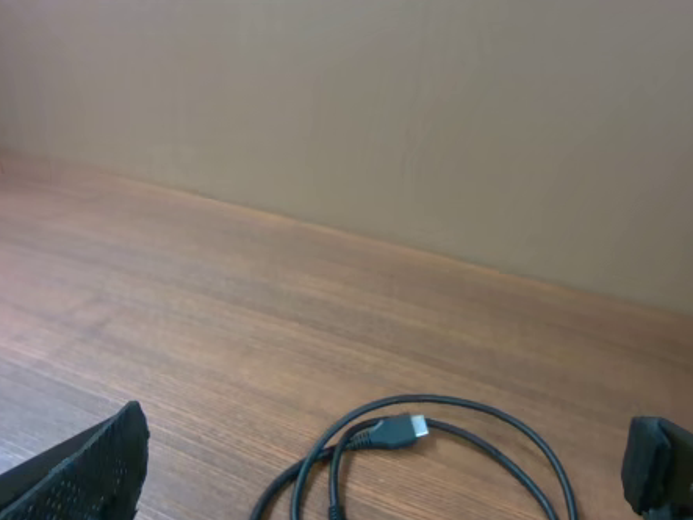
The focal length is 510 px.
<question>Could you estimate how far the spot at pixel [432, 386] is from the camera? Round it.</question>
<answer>41 centimetres</answer>
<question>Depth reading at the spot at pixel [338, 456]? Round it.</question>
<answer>33 centimetres</answer>
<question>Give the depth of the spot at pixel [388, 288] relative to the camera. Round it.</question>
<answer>55 centimetres</answer>
